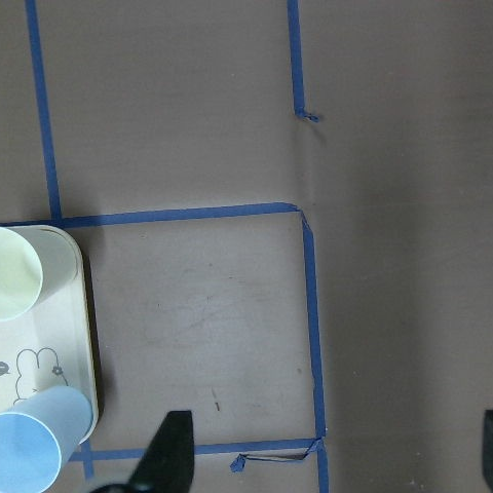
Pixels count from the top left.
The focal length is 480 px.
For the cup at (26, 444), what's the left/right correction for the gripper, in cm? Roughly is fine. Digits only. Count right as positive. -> -28
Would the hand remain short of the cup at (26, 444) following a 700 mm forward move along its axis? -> No
